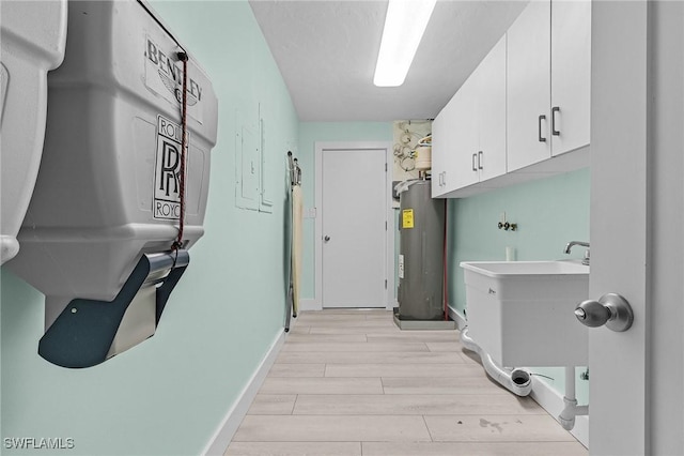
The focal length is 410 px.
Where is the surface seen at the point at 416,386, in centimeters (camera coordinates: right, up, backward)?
(45, -97, -253)

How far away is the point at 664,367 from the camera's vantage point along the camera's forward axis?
0.57 m

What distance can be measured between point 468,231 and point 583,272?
90.3 inches

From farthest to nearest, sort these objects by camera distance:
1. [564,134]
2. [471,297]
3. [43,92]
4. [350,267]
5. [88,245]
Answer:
[350,267], [471,297], [564,134], [88,245], [43,92]

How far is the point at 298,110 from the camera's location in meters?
4.51

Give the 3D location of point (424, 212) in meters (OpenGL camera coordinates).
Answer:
(0.80, 0.15, -4.02)

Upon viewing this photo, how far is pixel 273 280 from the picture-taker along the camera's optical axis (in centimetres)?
311

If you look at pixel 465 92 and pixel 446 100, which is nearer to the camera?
pixel 465 92

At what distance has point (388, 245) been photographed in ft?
16.1

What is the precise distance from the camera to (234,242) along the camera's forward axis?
2.01 m

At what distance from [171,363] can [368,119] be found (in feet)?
13.0

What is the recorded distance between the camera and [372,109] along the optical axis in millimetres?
4395

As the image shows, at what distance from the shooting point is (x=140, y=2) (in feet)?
2.31

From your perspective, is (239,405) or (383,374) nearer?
(239,405)

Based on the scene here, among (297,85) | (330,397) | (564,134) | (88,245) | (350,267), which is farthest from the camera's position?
(350,267)

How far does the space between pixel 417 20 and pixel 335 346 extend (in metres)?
2.44

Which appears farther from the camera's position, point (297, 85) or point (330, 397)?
point (297, 85)

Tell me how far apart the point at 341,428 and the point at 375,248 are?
10.0 feet

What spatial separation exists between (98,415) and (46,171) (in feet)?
2.05

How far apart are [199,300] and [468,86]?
2.12 metres

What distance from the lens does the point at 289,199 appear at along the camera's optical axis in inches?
148

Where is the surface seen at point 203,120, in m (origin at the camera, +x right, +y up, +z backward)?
(-0.32, 0.25, -0.96)

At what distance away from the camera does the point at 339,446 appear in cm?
183
